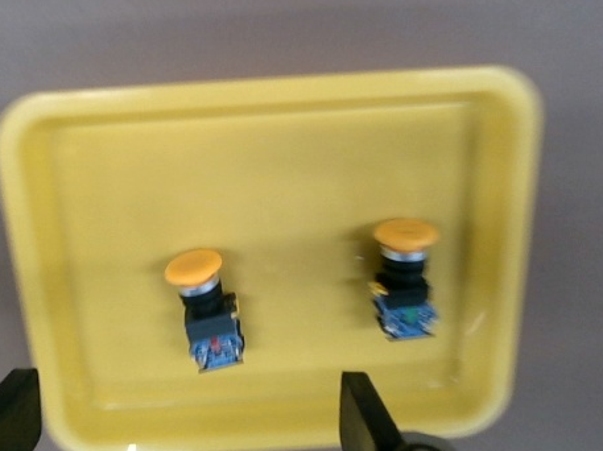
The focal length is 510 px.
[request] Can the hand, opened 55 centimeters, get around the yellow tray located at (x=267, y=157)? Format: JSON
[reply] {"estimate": true}
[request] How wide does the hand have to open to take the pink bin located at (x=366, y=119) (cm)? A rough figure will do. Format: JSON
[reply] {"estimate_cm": null}
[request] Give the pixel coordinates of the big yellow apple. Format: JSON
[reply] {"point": null}
